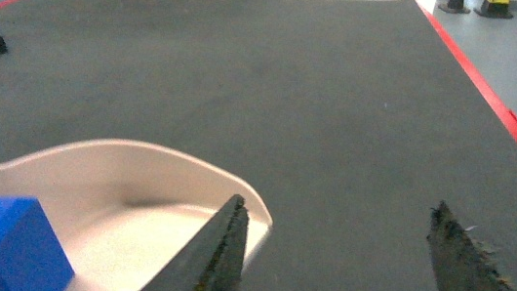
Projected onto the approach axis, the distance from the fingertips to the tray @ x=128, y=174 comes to 15.7 centimeters.
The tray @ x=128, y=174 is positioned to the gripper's left.
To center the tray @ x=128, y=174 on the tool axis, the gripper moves 14.2 centimeters left and 11.1 centimeters down.
